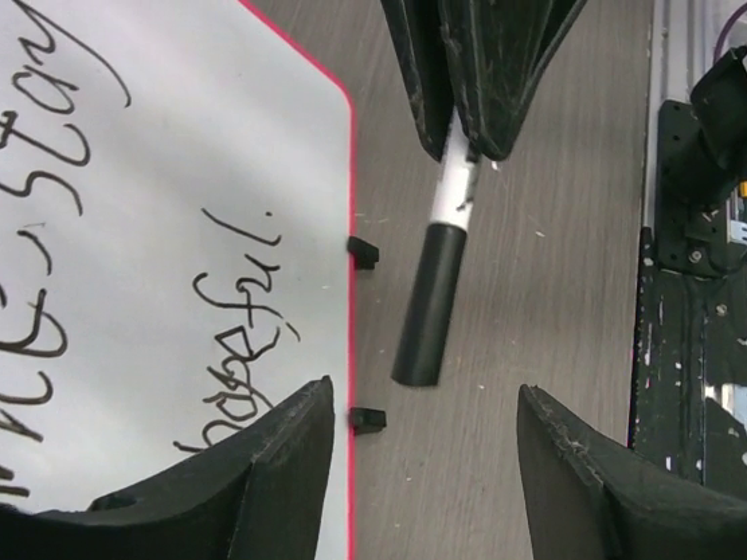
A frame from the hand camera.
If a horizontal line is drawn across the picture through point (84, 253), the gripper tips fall below it.
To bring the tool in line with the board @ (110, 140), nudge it left.
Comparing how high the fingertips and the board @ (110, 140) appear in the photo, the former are lower.
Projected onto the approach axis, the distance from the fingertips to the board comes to 0.197 m.
